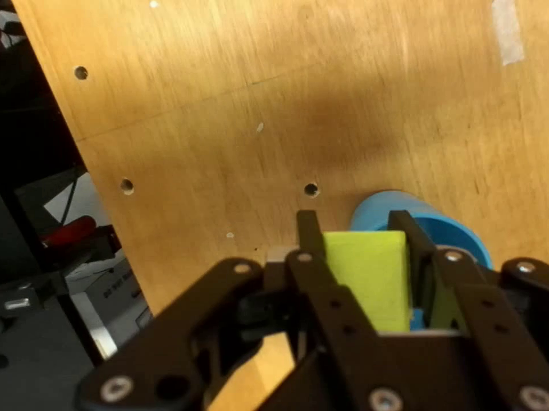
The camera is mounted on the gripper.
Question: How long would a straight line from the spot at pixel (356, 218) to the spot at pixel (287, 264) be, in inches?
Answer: 6.7 in

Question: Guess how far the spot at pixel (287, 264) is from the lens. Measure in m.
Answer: 0.123 m

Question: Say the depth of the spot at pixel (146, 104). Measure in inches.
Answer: 12.3 in

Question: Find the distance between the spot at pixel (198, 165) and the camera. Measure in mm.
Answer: 322 mm

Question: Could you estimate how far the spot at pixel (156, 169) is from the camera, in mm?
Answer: 326 mm

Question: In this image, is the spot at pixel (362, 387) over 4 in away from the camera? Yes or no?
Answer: No

